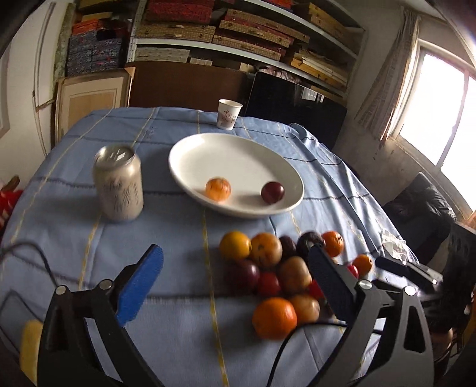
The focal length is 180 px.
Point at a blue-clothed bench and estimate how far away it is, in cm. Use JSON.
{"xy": [167, 217], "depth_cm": 24.7}
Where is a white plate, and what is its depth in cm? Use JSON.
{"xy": [208, 148], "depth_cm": 39.1}
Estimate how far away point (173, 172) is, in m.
0.262
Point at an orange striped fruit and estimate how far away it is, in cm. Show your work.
Position in the image: (218, 188)
Edges: (206, 183), (230, 195)
Apparent span = √((230 − 206)² + (195 − 183)²) = 27 px
Real span ≈ 3.9 cm
Depth = focal length × real span ÷ apparent span = 180 × 3.9 ÷ 27 = 26.0 cm
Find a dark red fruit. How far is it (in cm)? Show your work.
Position in the image: (272, 192)
Edges: (262, 198), (282, 186)
Apparent span = √((282 − 262)² + (198 − 186)²) = 23 px
Real span ≈ 3.9 cm
Depth = focal length × real span ÷ apparent span = 180 × 3.9 ÷ 23 = 30.5 cm
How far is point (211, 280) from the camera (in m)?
0.197
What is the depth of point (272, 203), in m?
0.300
